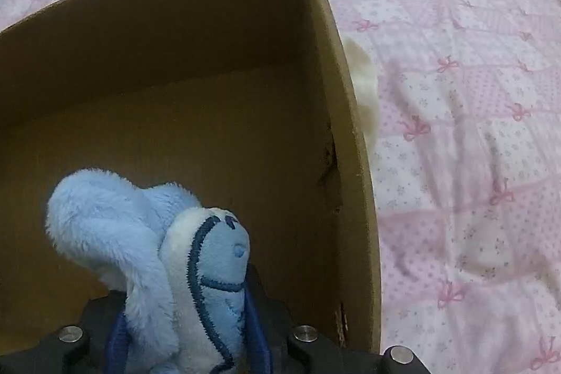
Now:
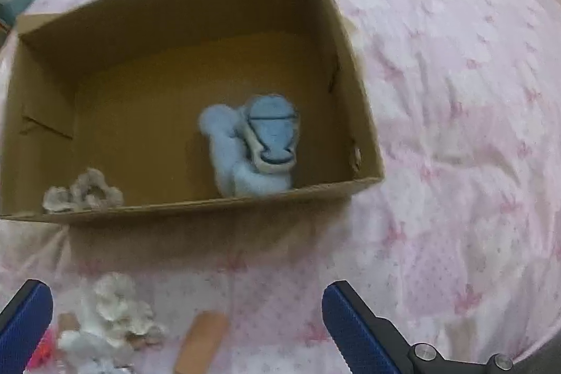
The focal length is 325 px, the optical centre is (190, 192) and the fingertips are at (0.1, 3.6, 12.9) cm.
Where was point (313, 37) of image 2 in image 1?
[303, 84]
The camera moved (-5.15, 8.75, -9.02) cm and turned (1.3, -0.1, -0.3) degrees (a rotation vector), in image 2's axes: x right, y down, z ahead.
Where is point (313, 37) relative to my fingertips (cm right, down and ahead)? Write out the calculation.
In image 1: (303, 84)
Lens distortion: too large to triangulate
Estimated depth ≈ 27.3 cm
Right of the camera ≈ 11.9 cm
Down from the camera ≈ -15.0 cm
Offset = (right, down, depth) − fingertips = (11.9, -15.0, 27.3) − (0.1, 3.6, 12.9) = (11.8, -18.6, 14.4) cm
Between the fingers? no
